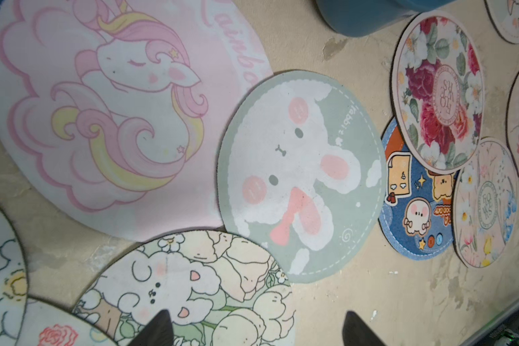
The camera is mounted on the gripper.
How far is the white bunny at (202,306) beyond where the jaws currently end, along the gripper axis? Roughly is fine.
Only counting the approach direction, the white bunny at (202,306) is forward of the fingertip plane by 6 centimetres.

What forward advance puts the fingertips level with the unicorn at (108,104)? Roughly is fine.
The fingertips would draw even with the unicorn at (108,104) after a forward move of 9 centimetres.

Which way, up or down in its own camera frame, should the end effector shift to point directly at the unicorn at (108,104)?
To aim directly at the unicorn at (108,104), the end effector must shift, in its own camera frame, up.

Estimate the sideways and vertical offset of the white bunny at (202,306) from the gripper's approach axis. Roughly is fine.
The in-plane displacement from the gripper axis to the white bunny at (202,306) amounts to 5 centimetres left and 6 centimetres down.

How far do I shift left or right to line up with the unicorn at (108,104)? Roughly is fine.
Measured sideways from the fingers, the position of the unicorn at (108,104) is 10 centimetres left.

